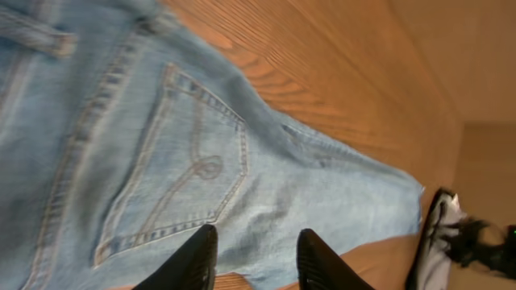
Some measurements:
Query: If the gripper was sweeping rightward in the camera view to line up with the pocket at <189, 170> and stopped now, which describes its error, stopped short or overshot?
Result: Overshot.
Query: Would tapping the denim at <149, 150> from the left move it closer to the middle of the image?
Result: Yes.
